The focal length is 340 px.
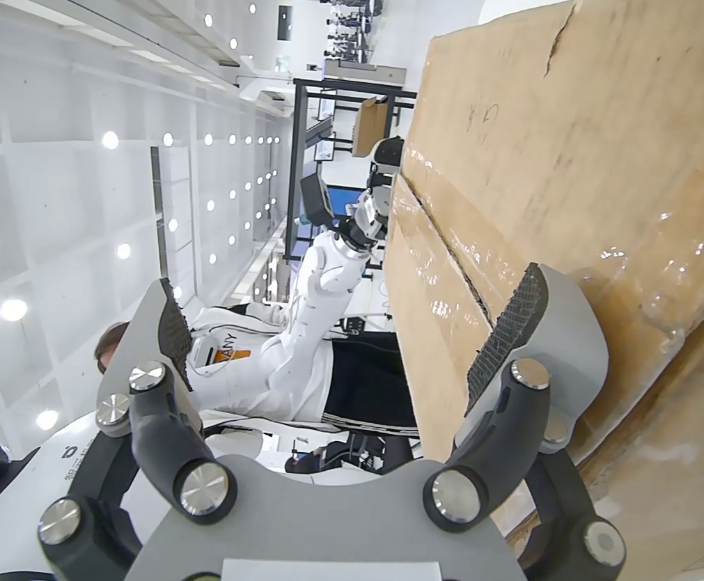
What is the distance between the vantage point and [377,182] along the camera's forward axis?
47.2 cm

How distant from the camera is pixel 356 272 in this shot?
0.571m

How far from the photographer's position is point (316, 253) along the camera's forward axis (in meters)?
0.581

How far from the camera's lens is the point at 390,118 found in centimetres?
133.4

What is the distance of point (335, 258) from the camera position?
1.843ft

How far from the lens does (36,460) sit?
42.4 cm

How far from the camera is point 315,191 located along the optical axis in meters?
0.443
